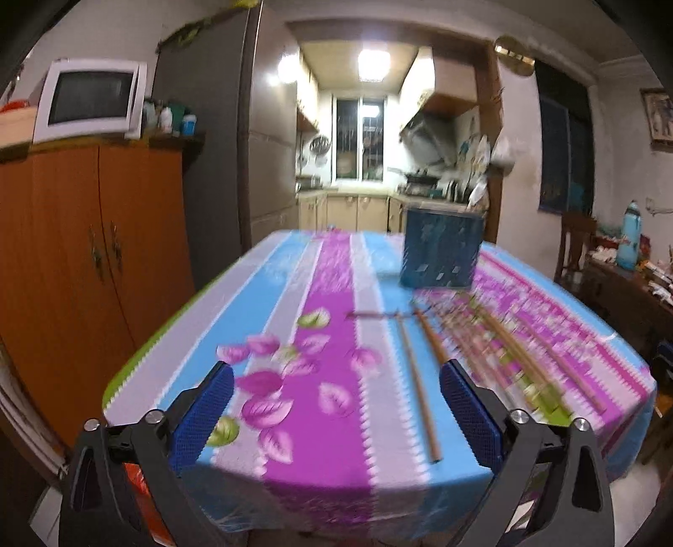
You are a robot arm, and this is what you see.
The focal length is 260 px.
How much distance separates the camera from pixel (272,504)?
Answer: It's roughly 138 mm from the lens.
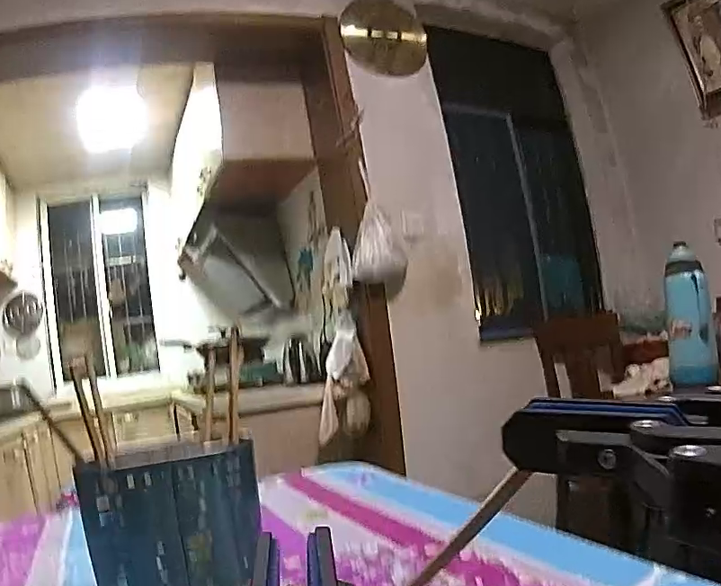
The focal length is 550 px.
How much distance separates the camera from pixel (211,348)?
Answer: It's roughly 2407 mm from the lens.
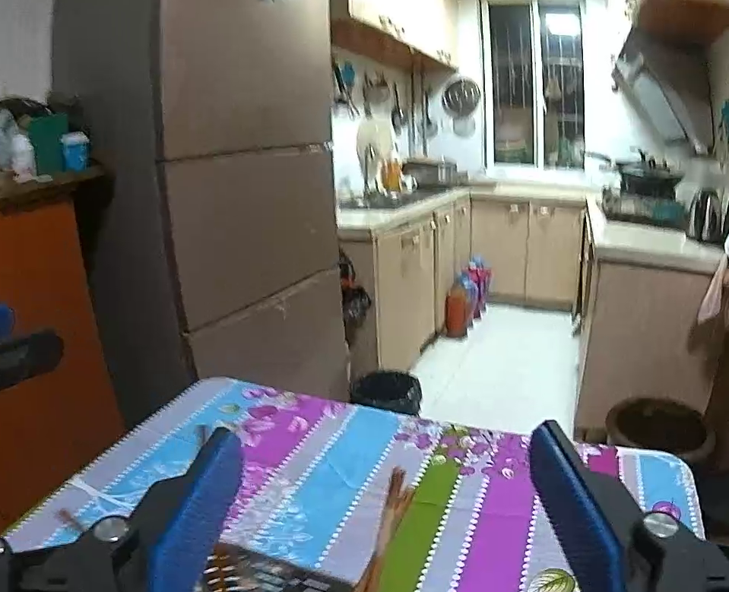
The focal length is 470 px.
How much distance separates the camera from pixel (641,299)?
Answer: It's roughly 1326 mm from the lens.
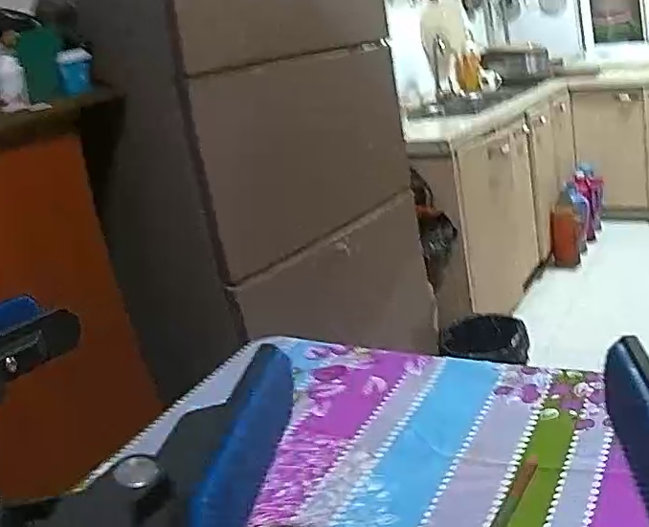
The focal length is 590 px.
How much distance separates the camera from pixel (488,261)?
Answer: It's roughly 1944 mm from the lens.
